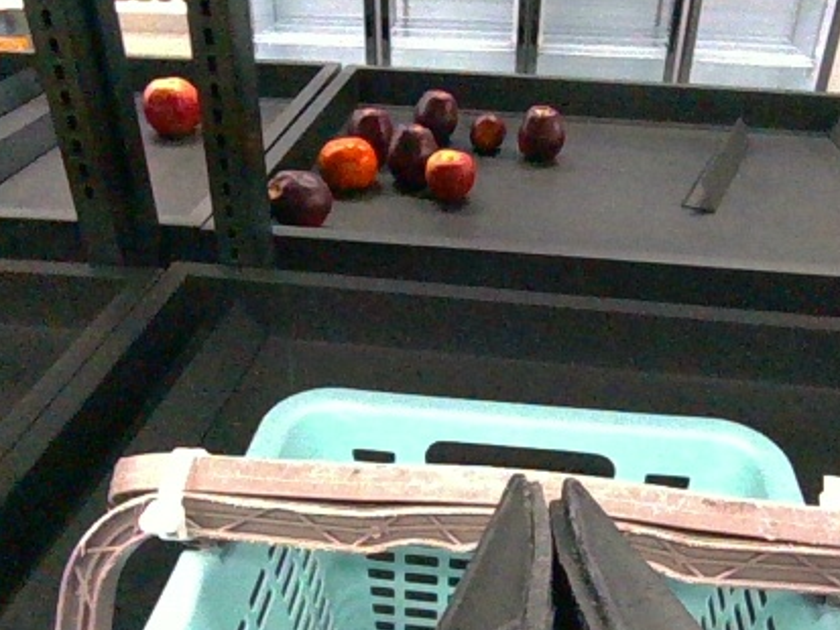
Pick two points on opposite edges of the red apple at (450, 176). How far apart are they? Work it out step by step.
Physical size: about 7.8 cm
Edges: (450, 149), (450, 202)
Size in pixels = 202 - 149 = 53 px
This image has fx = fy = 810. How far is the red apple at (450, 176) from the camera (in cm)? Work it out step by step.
Depth = focal length * physical size / size in pixels = 810 * 7.8 / 53 = 119.2 cm
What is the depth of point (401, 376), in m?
0.82
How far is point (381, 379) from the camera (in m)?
0.81
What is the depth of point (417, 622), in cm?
52.3
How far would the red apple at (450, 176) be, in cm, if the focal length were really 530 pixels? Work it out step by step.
Depth = focal length * physical size / size in pixels = 530 * 7.8 / 53 = 78.0 cm
